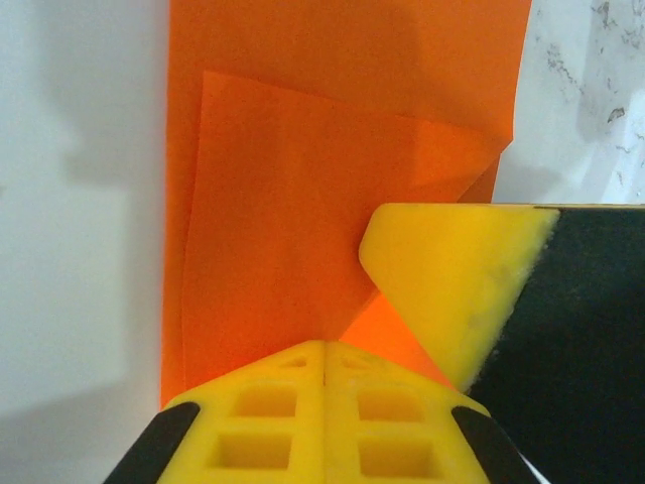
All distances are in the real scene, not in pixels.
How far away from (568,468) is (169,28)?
0.309ft

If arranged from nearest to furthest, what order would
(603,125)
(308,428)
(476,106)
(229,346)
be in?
(308,428)
(229,346)
(476,106)
(603,125)

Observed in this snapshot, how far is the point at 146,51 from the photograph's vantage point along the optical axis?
0.198 ft

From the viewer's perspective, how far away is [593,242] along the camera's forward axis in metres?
0.061

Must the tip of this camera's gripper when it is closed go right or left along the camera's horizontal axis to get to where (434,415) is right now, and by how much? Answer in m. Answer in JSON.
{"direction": "right", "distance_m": 0.017}

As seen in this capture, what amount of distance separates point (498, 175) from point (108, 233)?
10.9 centimetres

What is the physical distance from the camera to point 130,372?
0.071m

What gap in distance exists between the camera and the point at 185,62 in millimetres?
63

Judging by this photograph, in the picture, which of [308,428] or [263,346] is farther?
[263,346]

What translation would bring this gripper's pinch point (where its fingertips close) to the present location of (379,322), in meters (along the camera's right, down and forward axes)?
(0.014, -0.008, 0.010)

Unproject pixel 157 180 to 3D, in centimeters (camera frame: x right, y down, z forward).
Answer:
(-2.7, -1.0, 6.6)

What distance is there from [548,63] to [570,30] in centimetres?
1.5

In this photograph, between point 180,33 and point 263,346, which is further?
point 263,346

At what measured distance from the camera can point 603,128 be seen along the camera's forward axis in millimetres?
156

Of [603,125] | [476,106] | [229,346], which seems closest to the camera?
[229,346]

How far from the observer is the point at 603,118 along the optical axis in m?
0.154

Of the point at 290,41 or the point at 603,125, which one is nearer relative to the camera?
the point at 290,41

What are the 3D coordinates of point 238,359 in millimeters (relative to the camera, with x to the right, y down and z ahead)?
(-17, 25, 83)

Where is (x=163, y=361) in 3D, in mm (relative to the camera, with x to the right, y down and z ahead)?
(-30, 23, 74)

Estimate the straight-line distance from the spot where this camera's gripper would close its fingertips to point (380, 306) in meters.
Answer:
0.021

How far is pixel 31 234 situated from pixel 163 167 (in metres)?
0.022

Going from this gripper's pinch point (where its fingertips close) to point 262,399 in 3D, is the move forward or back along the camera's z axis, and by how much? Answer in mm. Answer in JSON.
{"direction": "back", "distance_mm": 24}

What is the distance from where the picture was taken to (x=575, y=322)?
2.43 inches

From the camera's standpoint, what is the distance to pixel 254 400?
7.1cm

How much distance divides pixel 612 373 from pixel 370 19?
0.077 m

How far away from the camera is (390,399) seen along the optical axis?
7.1 cm

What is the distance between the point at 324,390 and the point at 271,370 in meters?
0.012
